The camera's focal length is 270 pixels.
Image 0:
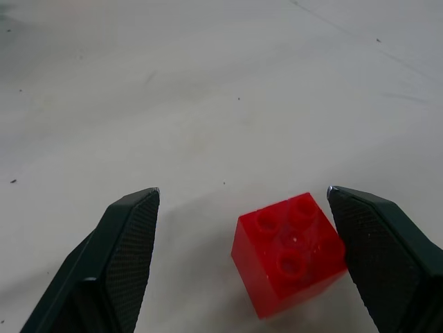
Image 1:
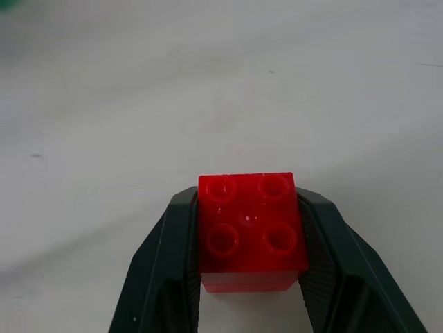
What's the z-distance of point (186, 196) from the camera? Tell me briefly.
The camera is 83 millimeters from point (186, 196).
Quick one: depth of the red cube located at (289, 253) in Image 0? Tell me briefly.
Roughly 90 millimeters from the viewpoint.
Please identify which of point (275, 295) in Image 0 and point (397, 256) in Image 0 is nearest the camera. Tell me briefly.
Point (397, 256) in Image 0, it seems.
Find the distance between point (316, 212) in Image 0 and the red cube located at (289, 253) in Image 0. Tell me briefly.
About 18 millimeters.
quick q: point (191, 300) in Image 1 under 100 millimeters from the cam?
Yes.
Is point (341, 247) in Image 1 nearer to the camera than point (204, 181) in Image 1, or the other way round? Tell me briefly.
point (341, 247) in Image 1
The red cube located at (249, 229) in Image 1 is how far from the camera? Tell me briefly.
77 millimeters, roughly.
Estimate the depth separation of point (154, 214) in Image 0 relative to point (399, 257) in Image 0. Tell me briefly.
That's about 30 millimeters.
